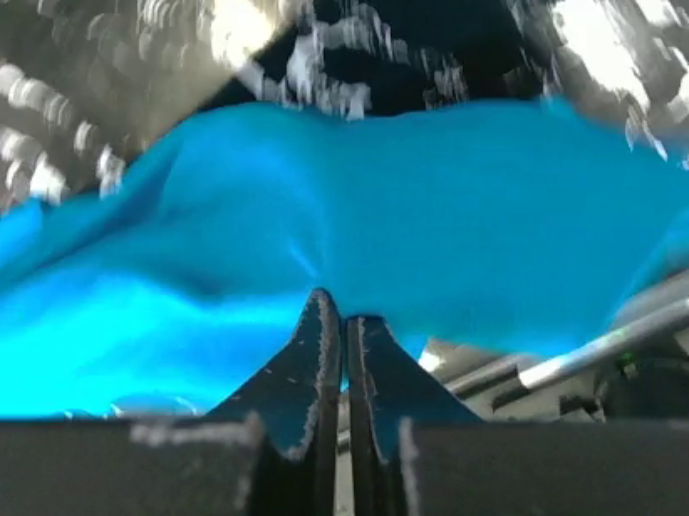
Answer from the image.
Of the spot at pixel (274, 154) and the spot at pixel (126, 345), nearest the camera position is the spot at pixel (274, 154).
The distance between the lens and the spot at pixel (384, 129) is 30 cm.
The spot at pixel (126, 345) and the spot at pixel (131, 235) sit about 6 cm from each other.
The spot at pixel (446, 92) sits 31 cm from the camera.
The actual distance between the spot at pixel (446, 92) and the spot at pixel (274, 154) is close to 9 cm.
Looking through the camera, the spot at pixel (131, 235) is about 35 cm away.
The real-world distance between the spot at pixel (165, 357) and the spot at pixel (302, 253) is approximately 10 cm.
